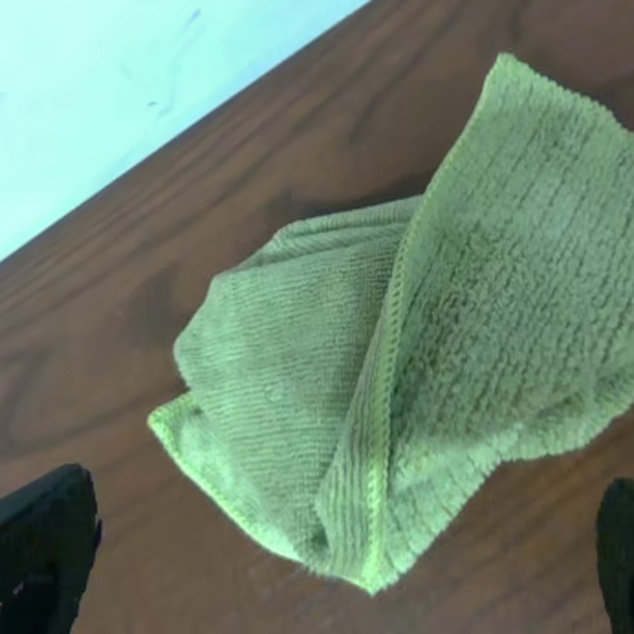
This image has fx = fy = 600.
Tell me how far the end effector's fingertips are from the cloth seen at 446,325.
approx 72 mm
